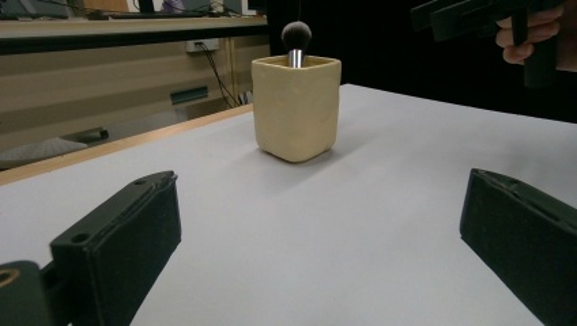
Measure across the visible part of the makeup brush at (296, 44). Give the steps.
True span ≈ 2.8 cm
Endpoints: (285, 44), (308, 44)
Span in the image = 308 − 285 = 23 px
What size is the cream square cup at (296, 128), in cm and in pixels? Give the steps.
True span ≈ 10.3 cm
Endpoints: (296, 68), (296, 162)
Span in the image = 162 − 68 = 94 px
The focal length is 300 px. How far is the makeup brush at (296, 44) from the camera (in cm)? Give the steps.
Distance from the camera = focal length × true span ÷ span in the image = 300 × 2.8 ÷ 23 = 36.5 cm
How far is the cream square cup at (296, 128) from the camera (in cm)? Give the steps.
Distance from the camera = focal length × true span ÷ span in the image = 300 × 10.3 ÷ 94 = 32.9 cm
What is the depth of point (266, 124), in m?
0.340
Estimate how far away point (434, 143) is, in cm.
40.0
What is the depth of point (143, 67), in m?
1.334
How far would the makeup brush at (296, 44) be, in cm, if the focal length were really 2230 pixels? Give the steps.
Distance from the camera = focal length × true span ÷ span in the image = 2230 × 2.8 ÷ 23 = 271.5 cm
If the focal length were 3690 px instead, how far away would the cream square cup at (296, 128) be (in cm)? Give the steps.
Distance from the camera = focal length × true span ÷ span in the image = 3690 × 10.3 ÷ 94 = 404.3 cm
